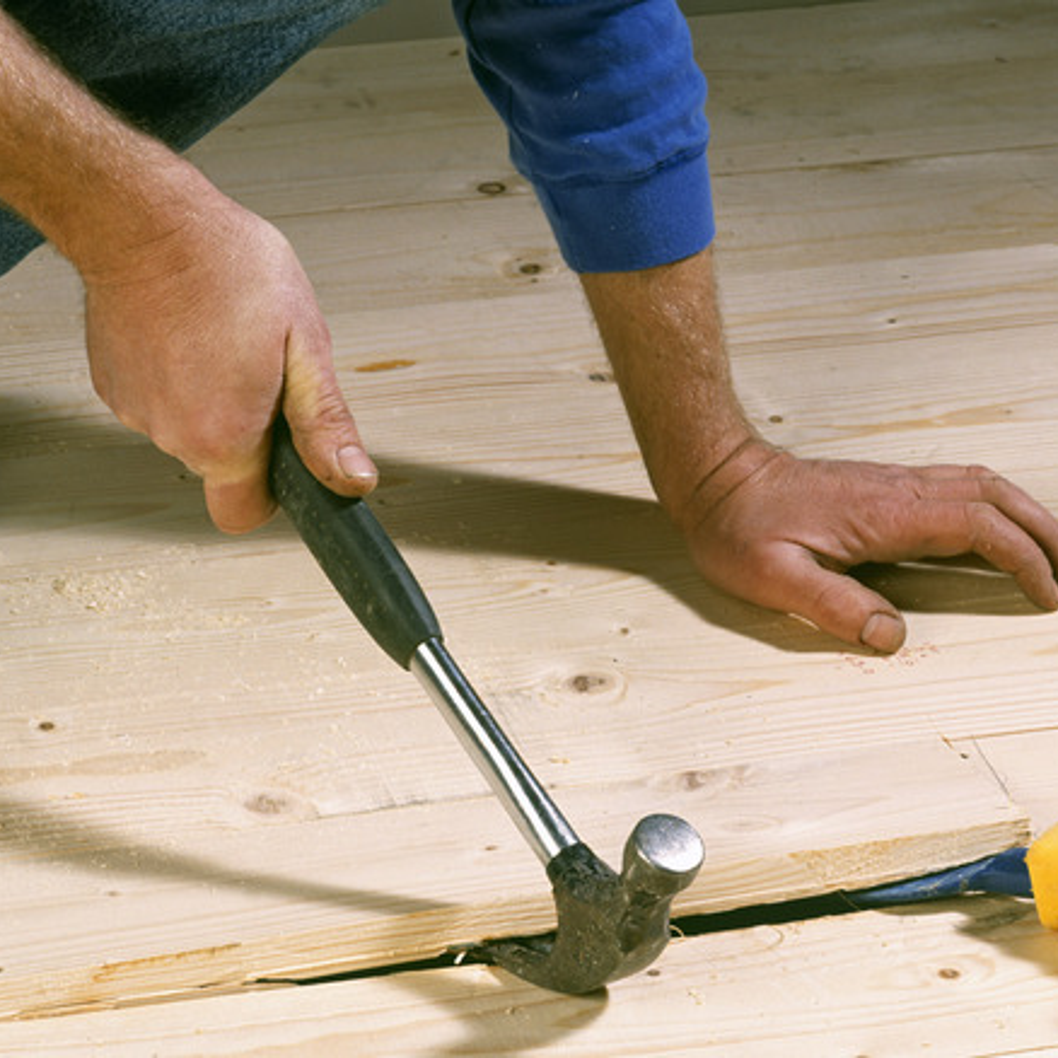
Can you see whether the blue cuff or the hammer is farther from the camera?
the blue cuff
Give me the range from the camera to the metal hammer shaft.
4ft
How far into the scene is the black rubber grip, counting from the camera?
4ft
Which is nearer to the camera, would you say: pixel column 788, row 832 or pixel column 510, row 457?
pixel column 788, row 832
